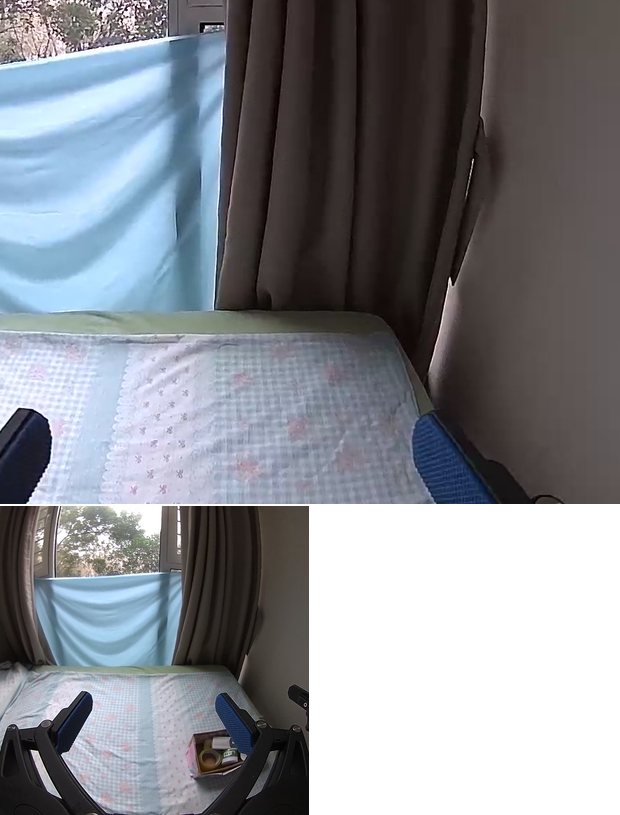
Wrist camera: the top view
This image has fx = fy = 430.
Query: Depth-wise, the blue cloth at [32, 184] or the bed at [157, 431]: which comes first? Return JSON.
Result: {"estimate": "bed"}
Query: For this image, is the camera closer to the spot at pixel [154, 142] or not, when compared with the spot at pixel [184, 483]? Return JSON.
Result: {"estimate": false}
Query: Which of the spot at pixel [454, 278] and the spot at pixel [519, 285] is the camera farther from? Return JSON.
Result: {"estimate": "spot at pixel [454, 278]"}
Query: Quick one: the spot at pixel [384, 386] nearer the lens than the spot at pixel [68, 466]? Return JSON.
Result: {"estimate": false}
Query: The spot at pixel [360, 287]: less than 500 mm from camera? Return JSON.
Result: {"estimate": false}
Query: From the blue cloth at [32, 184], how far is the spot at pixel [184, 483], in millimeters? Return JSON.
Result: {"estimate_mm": 867}
